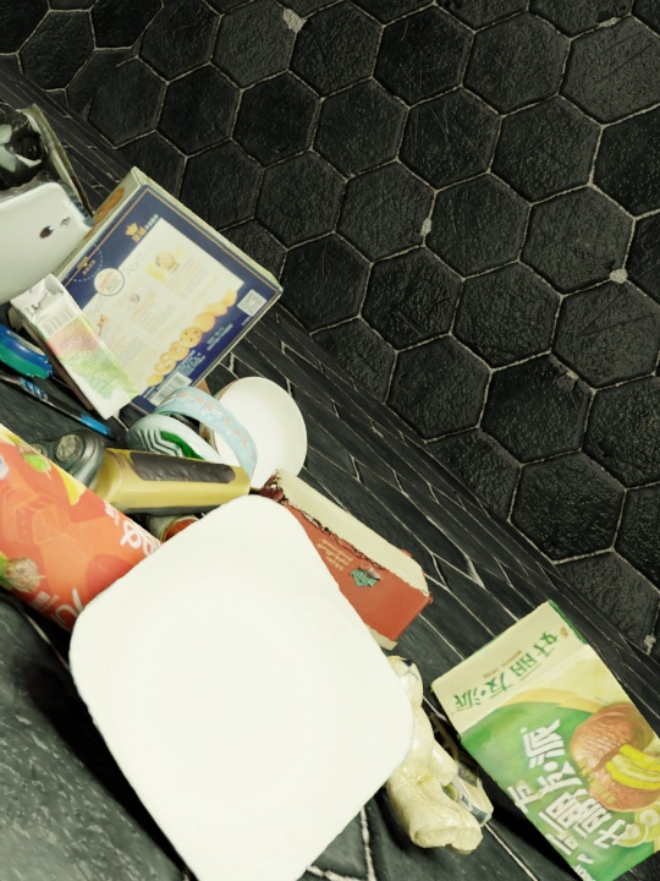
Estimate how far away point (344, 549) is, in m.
0.945
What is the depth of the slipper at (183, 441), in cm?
91.2
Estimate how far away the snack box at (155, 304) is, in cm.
103.0
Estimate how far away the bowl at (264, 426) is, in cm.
110.7
